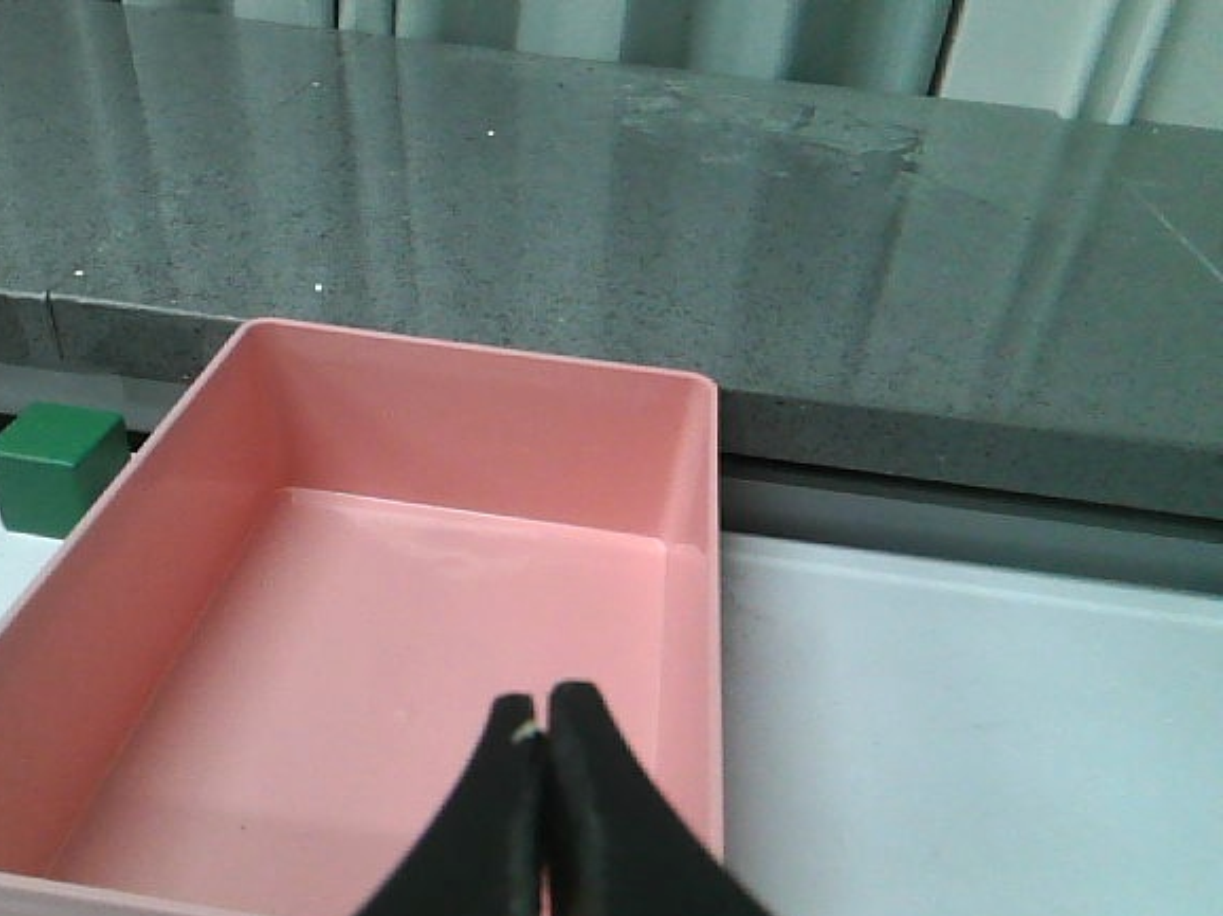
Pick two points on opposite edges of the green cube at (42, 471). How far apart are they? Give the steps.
Real size: about 6.9 cm
Edge pixels: (3, 519), (93, 410)
Size in the image = sqrt((93 - 3)^2 + (519 - 410)^2) = 141 px
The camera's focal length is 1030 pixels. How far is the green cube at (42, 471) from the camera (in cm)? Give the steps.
Depth = focal length * real size / size in the image = 1030 * 6.9 / 141 = 50.4 cm
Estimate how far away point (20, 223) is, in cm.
60.7
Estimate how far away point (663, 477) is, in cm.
53.3
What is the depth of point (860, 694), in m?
0.479
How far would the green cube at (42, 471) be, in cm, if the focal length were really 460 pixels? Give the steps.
Depth = focal length * real size / size in the image = 460 * 6.9 / 141 = 22.5 cm
